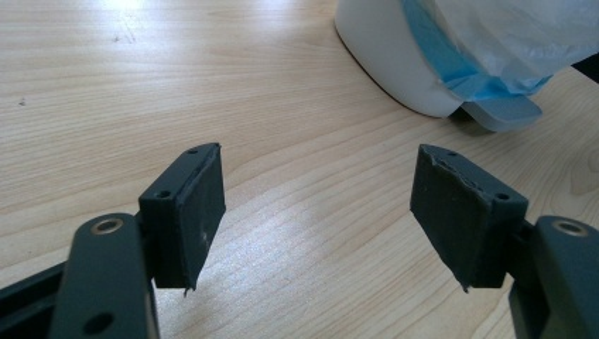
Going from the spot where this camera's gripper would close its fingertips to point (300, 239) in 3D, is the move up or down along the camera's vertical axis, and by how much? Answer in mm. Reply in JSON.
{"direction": "down", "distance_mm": 35}

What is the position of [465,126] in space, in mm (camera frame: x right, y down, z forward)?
(146, -38, 269)

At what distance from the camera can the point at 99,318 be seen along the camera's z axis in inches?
1.94

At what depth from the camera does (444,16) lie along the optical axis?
193 mm

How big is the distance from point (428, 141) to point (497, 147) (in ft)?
0.238

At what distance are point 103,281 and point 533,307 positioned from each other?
0.287 feet

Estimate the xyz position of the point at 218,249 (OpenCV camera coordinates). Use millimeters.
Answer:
(-39, 38, 146)

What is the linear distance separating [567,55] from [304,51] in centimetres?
19.1

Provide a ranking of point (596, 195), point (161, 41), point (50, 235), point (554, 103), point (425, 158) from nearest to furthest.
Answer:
point (425, 158) → point (50, 235) → point (161, 41) → point (596, 195) → point (554, 103)

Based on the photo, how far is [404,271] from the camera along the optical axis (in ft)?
0.543

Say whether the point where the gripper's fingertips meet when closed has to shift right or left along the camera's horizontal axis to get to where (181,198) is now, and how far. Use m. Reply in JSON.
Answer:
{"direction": "left", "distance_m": 0.039}

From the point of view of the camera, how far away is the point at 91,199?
0.144m

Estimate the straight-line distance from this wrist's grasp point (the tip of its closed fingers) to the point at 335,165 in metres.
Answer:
0.088

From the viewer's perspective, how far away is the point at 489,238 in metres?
0.075

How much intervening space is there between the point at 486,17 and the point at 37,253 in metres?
0.257

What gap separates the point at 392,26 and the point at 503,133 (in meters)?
0.146

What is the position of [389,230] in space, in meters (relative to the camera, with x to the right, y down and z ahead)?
(0.052, 0.036, 0.179)

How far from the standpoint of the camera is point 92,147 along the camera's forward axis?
160 millimetres

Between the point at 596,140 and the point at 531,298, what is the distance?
14.55 inches

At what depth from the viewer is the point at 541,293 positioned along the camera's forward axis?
0.065 metres

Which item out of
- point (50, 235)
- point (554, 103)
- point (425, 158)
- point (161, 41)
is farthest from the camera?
point (554, 103)

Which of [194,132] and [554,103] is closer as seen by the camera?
[194,132]

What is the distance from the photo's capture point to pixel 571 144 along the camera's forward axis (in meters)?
0.301

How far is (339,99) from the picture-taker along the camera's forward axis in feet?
0.799

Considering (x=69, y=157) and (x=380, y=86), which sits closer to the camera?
(x=69, y=157)

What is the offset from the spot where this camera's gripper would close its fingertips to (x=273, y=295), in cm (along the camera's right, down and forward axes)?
(-2.2, 5.6, 2.9)

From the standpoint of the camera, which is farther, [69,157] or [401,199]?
[401,199]
